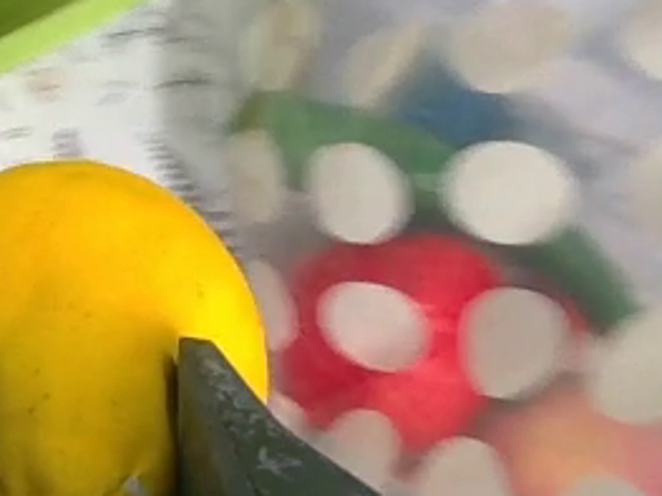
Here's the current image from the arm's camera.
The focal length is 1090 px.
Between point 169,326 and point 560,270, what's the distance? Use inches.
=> 6.4
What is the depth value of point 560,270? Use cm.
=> 29.1
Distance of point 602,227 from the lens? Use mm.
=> 282
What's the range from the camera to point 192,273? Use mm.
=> 156
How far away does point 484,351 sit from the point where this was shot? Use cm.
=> 31.2
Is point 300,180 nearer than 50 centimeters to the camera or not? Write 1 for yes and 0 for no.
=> 1
